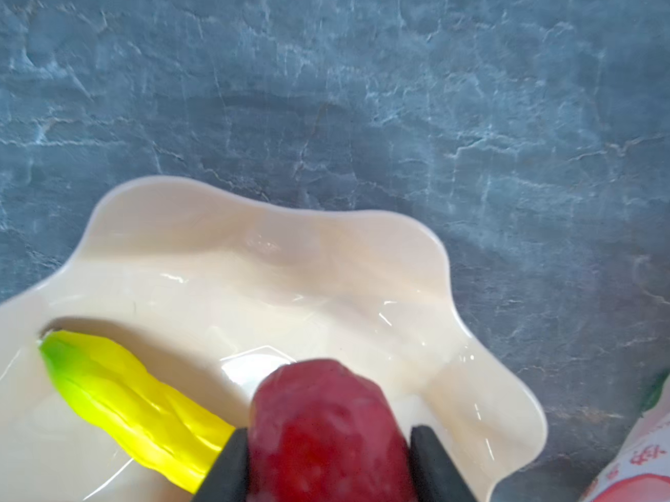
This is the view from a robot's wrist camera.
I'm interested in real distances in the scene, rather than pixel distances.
What distance is there between the spot at (x=105, y=239) and the spot at (x=22, y=286)? Answer: 3.7 inches.
Of the spot at (x=62, y=364) and the spot at (x=487, y=146), which has the smaller depth? Answer: The spot at (x=62, y=364).
What is the true 3D distance from the spot at (x=62, y=364) to the spot at (x=487, y=146)? Answer: 8.8 inches.
